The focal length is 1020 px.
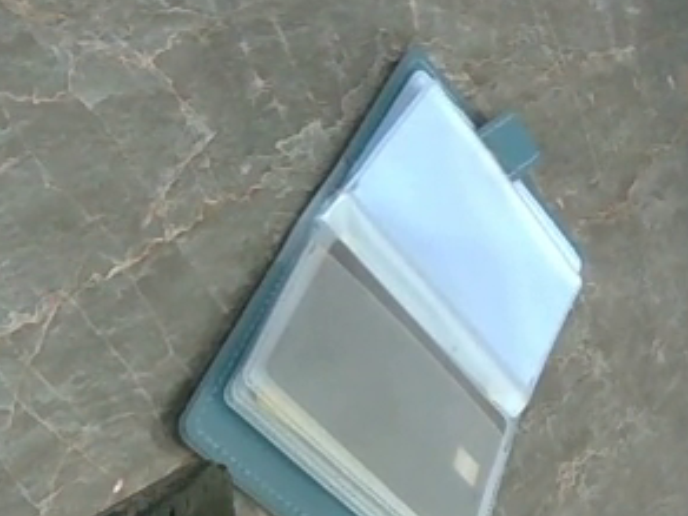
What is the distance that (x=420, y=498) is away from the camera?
0.943ft

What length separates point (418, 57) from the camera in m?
0.35

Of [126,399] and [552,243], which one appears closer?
[126,399]

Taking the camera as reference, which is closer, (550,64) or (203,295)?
(203,295)

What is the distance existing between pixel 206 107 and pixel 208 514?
16.9 centimetres

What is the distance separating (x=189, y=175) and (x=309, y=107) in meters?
0.05

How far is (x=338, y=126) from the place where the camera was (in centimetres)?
32.1

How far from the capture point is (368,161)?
0.31 metres

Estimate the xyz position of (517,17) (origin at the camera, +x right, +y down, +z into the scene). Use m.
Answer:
(0.068, -0.092, 0.396)

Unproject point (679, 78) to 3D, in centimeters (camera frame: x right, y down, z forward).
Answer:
(16.1, -8.6, 47.7)

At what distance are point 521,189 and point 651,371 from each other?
0.11m

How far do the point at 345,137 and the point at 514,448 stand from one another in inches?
4.60

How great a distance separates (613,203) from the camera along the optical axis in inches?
16.30

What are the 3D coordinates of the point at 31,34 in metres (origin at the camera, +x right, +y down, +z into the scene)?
(-0.071, -0.052, 0.263)

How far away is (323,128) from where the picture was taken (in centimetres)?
31.7

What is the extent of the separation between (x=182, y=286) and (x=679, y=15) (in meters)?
0.33

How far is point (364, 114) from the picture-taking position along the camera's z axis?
0.33 meters

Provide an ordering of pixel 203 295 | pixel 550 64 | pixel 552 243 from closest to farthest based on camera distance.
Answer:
pixel 203 295 < pixel 552 243 < pixel 550 64

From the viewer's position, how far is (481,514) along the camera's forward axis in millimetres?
303

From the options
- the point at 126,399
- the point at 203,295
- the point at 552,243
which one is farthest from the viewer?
the point at 552,243

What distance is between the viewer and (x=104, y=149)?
26.8 cm

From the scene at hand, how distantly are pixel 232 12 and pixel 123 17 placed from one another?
0.04 meters
